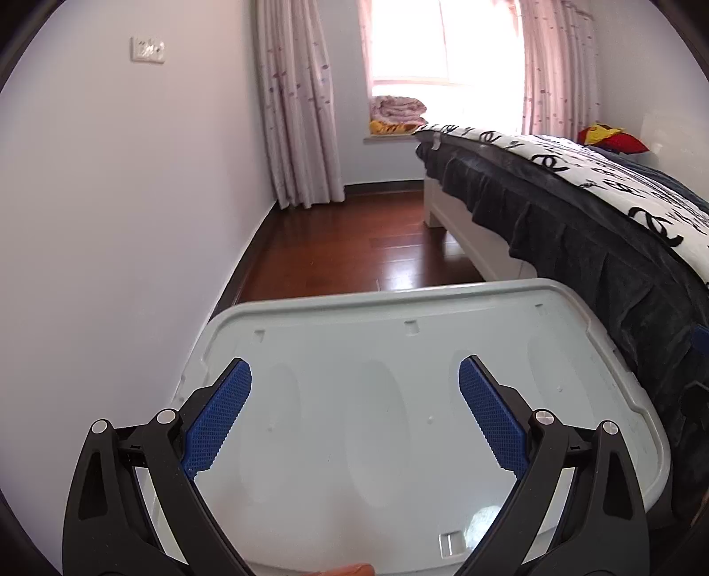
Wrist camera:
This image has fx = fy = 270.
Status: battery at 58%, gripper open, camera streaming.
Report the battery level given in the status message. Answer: 58%
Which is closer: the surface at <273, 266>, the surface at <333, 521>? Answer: The surface at <333, 521>.
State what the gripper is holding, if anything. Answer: Nothing
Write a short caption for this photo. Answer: Open gripper above a white surface in a bedroom
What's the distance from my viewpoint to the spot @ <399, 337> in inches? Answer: 14.2 in.
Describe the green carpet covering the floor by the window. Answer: The floor by the window isn't covered in green carpet; it is bare, shiny and reddish-brown.
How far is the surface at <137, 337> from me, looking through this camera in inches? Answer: 18.6 in.
